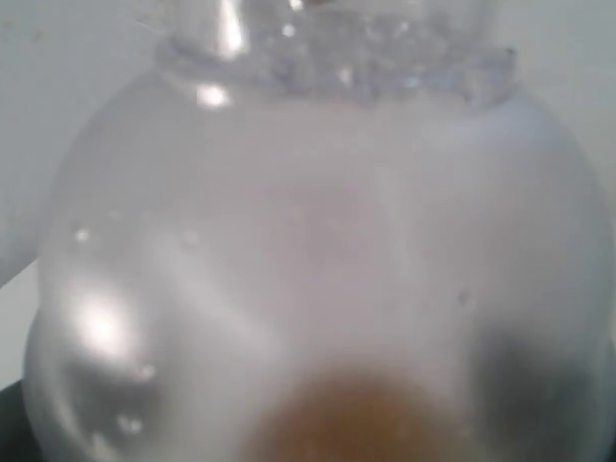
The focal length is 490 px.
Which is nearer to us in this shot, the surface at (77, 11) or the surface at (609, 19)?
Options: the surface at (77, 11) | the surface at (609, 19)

the surface at (609, 19)

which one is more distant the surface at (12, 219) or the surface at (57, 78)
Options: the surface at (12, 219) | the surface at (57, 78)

the surface at (12, 219)

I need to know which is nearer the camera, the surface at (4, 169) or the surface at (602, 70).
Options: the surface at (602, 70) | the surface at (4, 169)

the surface at (602, 70)

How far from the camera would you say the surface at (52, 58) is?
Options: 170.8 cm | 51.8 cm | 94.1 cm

51.8 cm

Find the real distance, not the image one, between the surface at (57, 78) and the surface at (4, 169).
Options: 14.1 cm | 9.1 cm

14.1 cm

